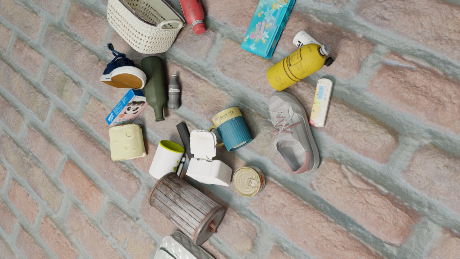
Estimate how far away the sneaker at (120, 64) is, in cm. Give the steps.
Opposite edges: (100, 78), (146, 78)
Real size across the view ≈ 15.3 cm
Size in pixels = 146 - 100 = 46 px
Focal length ≈ 330 px
Distance = focal length × real size / size in pixels = 330 × 15.3 / 46 = 109.8 cm
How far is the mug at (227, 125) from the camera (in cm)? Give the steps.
Opposite edges: (219, 111), (238, 148)
Real size across the view ≈ 11.8 cm
Size in pixels = √((238 - 219)² + (148 - 111)²) = 42 px
Distance = focal length × real size / size in pixels = 330 × 11.8 / 42 = 92.7 cm
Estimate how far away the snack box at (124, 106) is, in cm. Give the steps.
Opposite edges: (141, 90), (110, 126)
Real size across the view ≈ 16.0 cm
Size in pixels = √((141 - 110)² + (126 - 90)²) = 48 px
Distance = focal length × real size / size in pixels = 330 × 16.0 / 48 = 110.0 cm
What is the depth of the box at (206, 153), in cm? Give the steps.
Opposite edges: (209, 131), (209, 184)
Real size across the view ≈ 14.9 cm
Size in pixels = 184 - 131 = 53 px
Distance = focal length × real size / size in pixels = 330 × 14.9 / 53 = 92.8 cm
